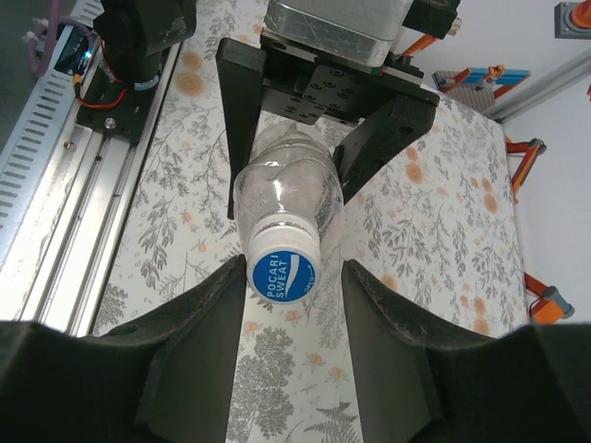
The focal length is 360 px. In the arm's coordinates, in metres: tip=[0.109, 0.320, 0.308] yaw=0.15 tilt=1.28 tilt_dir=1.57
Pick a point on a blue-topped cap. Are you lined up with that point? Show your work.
Blue-topped cap: at (283, 274)
Going straight down, the gripper lands at: (293, 266)
Error right in the picture ≈ -0.006 m
Error up in the picture ≈ -0.005 m
Picture right, in the arm's axes = (cos(yaw), sin(yaw)) = (cos(0.15), sin(0.15)) = (0.989, 0.149)
Picture up, in the arm's axes = (-sin(yaw), cos(yaw)) = (-0.149, 0.989)
Move = error right × picture right + error up × picture up = -0.006 × (0.989, 0.149) + (-0.005) × (-0.149, 0.989) = (-0.005, -0.006) m
New position = tip + move = (0.109, 0.320) + (-0.005, -0.006) = (0.104, 0.314) m
Distance to move = √((-0.005)² + (-0.006)²) = 0.008 m
Lined up (within 0.02 m)? 0.008 < 0.02, so yes
